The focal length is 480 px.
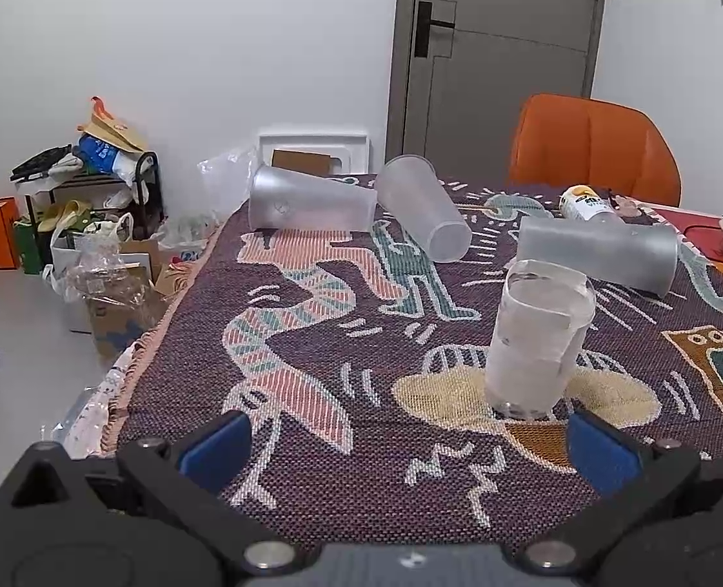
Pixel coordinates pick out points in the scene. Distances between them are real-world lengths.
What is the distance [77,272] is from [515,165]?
1.21 metres

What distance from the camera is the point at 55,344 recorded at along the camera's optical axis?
5.012 feet

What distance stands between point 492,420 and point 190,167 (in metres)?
1.93

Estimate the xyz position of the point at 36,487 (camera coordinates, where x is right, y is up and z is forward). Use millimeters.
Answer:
(-67, -38, 75)

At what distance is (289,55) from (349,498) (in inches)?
72.45

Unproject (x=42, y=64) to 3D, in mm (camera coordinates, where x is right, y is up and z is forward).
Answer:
(-1465, 1015, 1621)

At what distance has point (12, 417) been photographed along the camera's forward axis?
1215 mm

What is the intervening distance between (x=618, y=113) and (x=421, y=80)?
3.154 feet

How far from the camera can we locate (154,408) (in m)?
0.33

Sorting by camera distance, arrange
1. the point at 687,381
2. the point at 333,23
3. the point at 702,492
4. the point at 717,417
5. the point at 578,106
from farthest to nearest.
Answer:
the point at 333,23 → the point at 578,106 → the point at 687,381 → the point at 717,417 → the point at 702,492

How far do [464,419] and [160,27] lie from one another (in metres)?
1.98

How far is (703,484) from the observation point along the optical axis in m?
0.07

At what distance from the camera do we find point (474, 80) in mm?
1800

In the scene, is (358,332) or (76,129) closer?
(358,332)

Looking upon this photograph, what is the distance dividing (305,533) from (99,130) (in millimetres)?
1990

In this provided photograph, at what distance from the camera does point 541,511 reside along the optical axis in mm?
264

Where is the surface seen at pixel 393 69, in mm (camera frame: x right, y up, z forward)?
(110, 893, 1771)

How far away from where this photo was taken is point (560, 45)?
1.72 m

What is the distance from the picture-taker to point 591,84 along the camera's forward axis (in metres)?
1.78

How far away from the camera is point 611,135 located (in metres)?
1.02

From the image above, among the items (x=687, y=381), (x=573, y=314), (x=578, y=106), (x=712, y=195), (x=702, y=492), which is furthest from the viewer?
(x=712, y=195)

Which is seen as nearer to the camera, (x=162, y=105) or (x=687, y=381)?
(x=687, y=381)

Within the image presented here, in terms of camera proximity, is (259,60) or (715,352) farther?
(259,60)
